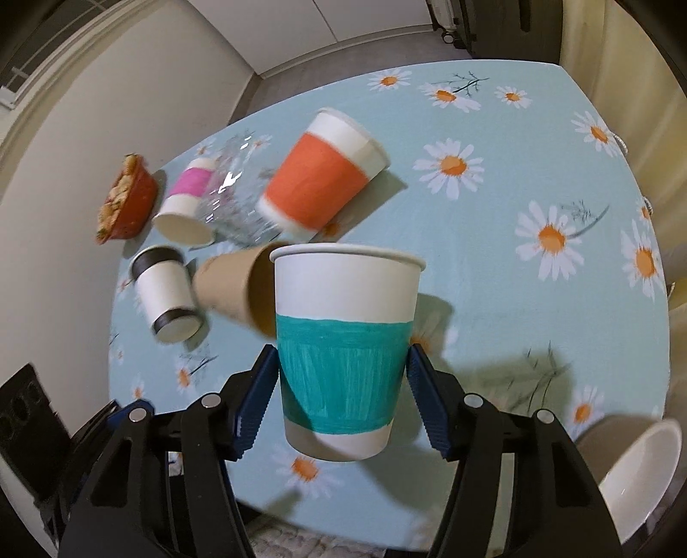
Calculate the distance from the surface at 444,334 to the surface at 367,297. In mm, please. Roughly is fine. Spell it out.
Ninety-nine millimetres.
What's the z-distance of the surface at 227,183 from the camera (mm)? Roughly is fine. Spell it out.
One hundred ninety-six millimetres.
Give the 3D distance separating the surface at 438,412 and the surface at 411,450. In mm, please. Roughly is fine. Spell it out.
One hundred twelve millimetres.
